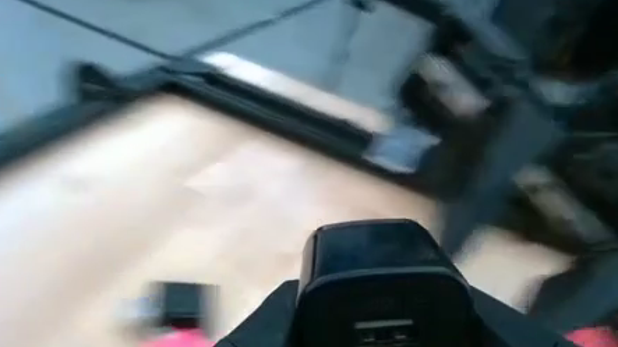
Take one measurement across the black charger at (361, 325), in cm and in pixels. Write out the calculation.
Real size ~ 3.2 cm
Opposite edges: (296, 330), (474, 317)
Apparent size = sqrt((474 - 296)**2 + (330 - 317)**2) = 178 px
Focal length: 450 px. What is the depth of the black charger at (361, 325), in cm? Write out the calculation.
Distance = focal length * real size / apparent size = 450 * 3.2 / 178 = 8.1 cm
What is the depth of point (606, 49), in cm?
22.6
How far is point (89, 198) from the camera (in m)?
0.40
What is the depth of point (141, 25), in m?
2.76
